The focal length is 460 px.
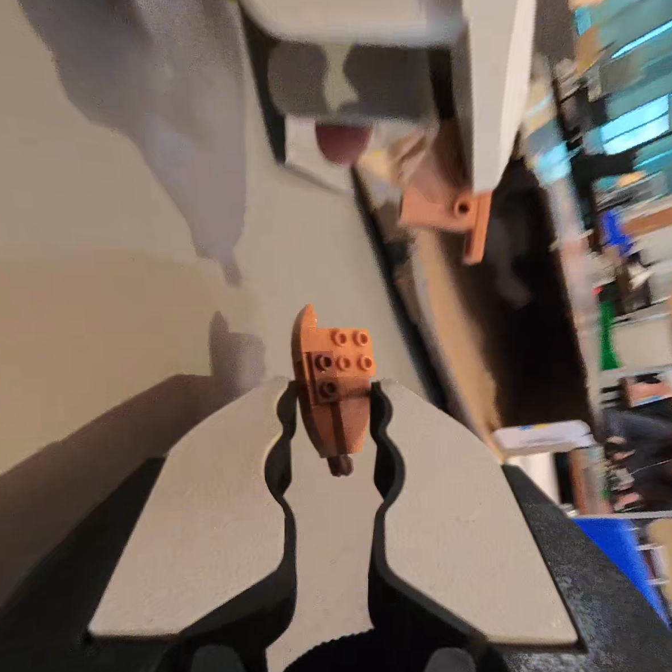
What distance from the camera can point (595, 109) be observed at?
4.299 meters

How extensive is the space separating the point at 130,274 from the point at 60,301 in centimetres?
2.4

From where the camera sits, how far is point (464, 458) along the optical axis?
93 mm

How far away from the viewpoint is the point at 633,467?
1911mm

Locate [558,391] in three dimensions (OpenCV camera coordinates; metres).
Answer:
(0.198, 0.054, 0.404)

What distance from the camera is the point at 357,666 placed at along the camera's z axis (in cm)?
16.4

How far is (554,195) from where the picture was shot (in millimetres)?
352

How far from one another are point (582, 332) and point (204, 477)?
0.352 meters

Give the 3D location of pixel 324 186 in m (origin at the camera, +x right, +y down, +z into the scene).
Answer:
(-0.006, -0.073, 0.253)

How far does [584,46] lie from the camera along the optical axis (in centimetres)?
432.5

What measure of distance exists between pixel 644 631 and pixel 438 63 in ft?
0.451

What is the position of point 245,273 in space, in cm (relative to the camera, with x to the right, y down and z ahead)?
(-3.6, -2.2, 18.5)

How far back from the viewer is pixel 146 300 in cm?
14.5

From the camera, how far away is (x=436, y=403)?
0.999 ft

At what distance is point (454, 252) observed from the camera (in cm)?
39.7
